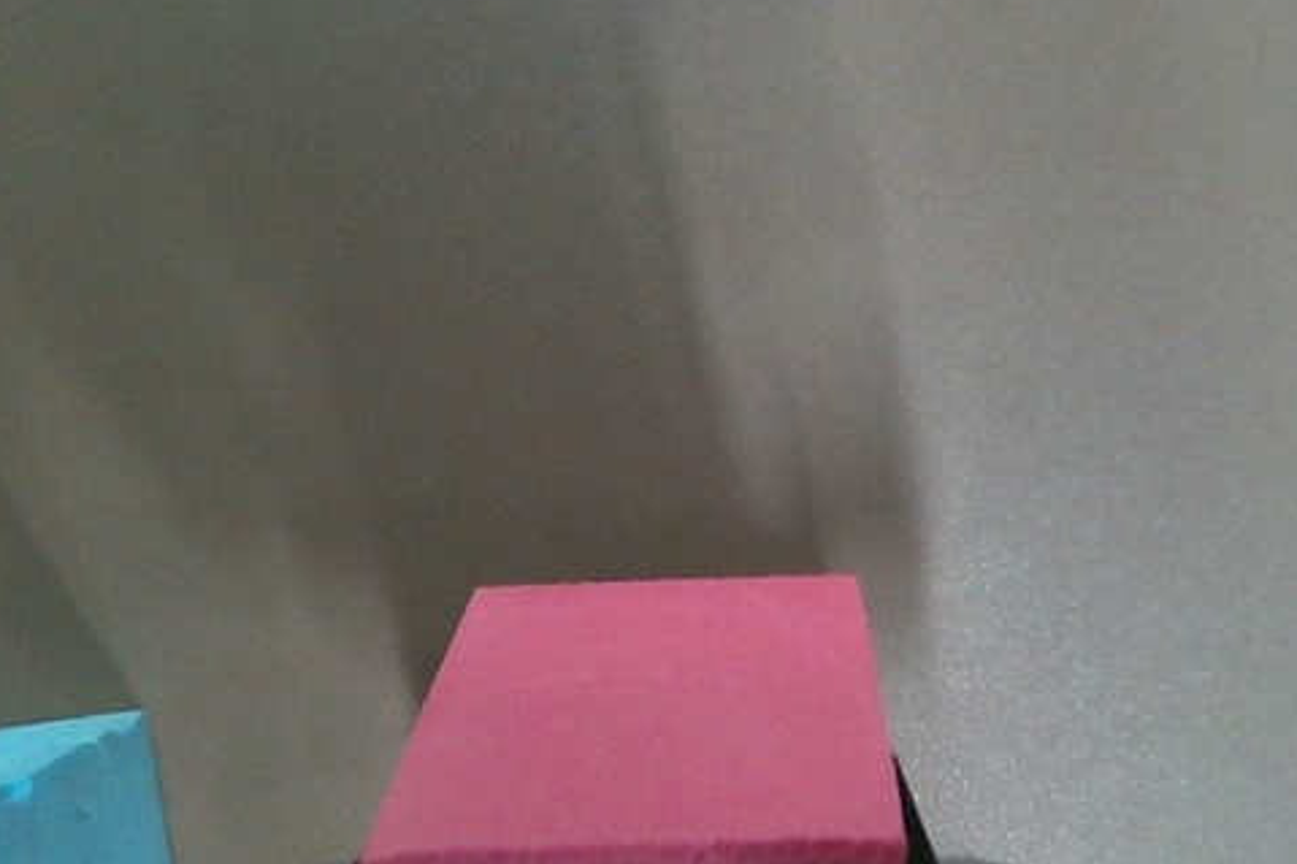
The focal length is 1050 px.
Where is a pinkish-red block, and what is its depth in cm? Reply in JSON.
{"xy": [637, 846], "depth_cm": 11.2}
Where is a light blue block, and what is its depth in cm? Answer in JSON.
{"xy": [6, 832], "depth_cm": 15.5}
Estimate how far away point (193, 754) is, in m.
0.19
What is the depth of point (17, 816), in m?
0.16
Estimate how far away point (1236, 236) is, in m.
0.18
